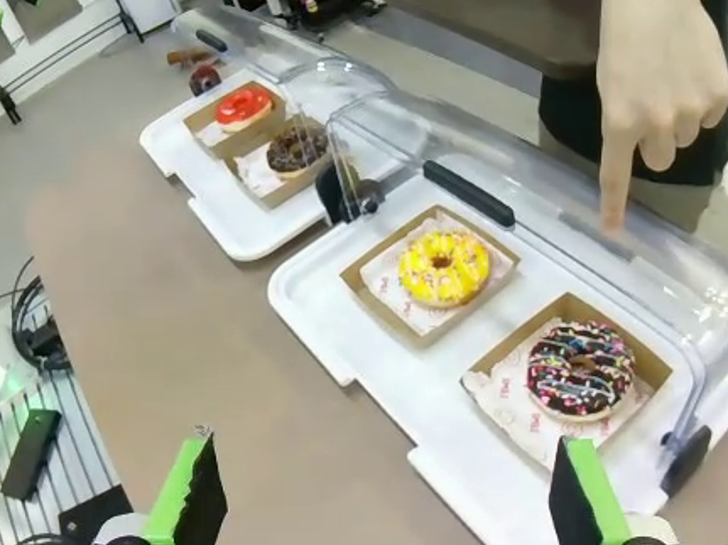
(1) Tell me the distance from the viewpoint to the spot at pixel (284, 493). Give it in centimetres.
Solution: 53cm
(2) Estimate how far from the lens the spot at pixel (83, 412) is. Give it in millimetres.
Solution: 846mm
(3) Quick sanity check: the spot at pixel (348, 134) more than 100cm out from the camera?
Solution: no
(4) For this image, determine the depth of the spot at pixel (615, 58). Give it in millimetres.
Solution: 312mm
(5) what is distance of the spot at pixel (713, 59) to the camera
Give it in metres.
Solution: 0.30m
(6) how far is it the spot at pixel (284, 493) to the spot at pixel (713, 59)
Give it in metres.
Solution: 0.49m
